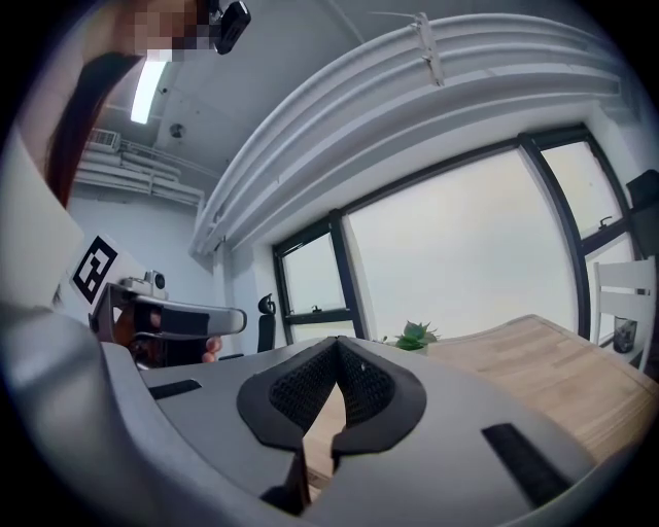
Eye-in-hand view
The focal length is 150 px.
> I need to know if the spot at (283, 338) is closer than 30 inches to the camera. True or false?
False
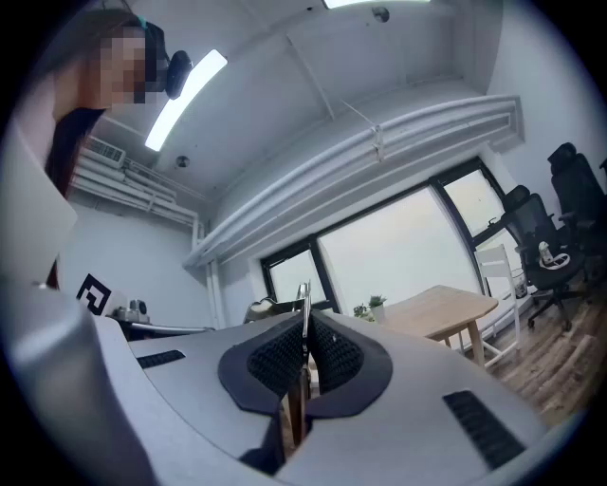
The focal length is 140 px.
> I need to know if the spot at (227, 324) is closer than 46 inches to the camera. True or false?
False
